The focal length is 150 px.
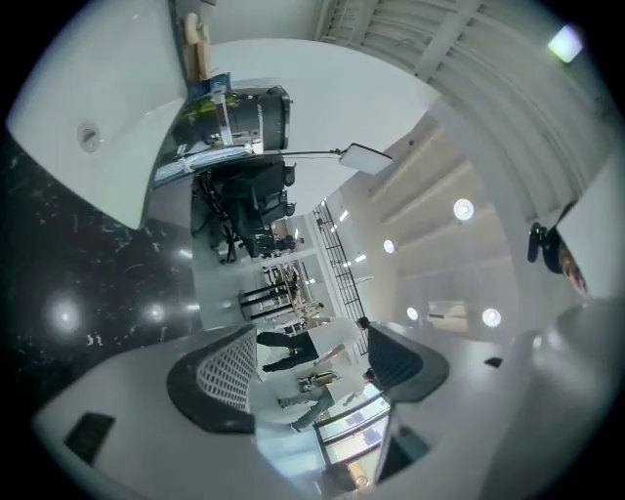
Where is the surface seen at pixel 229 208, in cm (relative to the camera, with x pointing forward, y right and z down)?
(126.3, -81.6, -40.2)

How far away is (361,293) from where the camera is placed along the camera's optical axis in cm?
666.5

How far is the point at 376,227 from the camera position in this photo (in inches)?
295.04

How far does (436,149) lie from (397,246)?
451.3 cm

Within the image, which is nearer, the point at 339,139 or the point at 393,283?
the point at 339,139

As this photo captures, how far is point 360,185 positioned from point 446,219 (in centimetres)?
477.3

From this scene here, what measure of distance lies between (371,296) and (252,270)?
567.8 cm

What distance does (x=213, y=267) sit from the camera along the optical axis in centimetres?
145.5

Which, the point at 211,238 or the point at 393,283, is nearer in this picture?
the point at 211,238

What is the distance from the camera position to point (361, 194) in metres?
7.812

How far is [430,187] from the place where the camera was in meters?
4.413

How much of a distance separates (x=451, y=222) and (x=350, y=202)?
4.917m

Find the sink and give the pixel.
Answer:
[98, 107]

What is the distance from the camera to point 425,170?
4377 mm

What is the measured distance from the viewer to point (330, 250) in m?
7.009

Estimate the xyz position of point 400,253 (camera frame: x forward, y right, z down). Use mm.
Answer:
(6599, 4165, 143)

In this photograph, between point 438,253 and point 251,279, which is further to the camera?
point 438,253

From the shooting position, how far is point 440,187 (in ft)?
13.234
